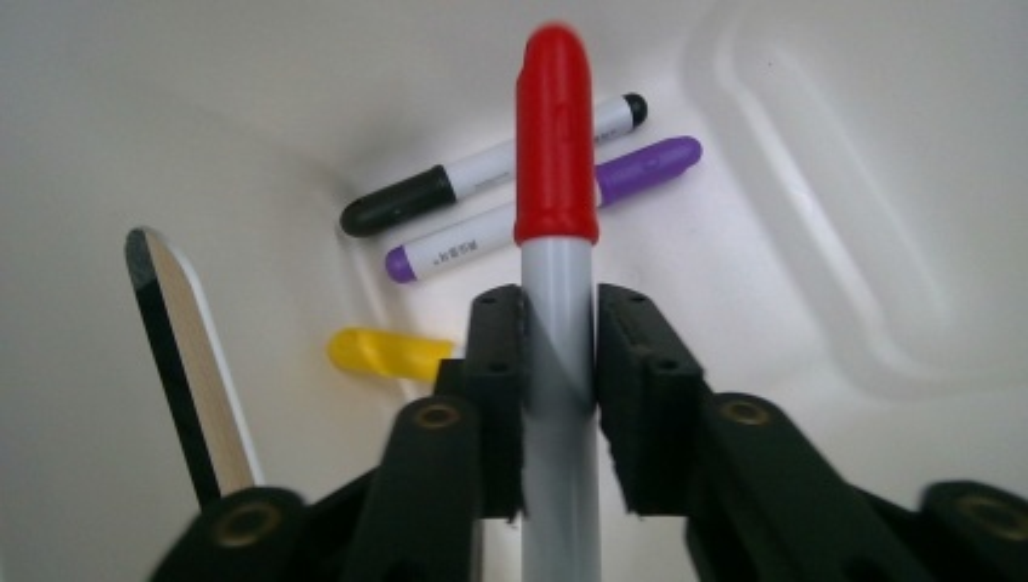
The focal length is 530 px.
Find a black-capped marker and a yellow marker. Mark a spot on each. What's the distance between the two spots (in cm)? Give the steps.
Black-capped marker: pixel (430, 190), depth: about 20.6 cm
Yellow marker: pixel (369, 350), depth: about 19.0 cm
Gap across the image: about 6.4 cm
Depth gap = 20.6 - 19.0 = 1.6 cm
Distance = sqrt(gap across the image^2 + depth gap^2) = sqrt(6.4^2 + 1.6^2) = 6.6 cm
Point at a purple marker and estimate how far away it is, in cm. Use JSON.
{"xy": [641, 170], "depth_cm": 21.0}
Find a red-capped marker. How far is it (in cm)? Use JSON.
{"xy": [554, 226], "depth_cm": 9.8}
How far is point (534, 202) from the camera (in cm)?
10.2
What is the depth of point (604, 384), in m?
0.091
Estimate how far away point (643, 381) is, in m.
0.073
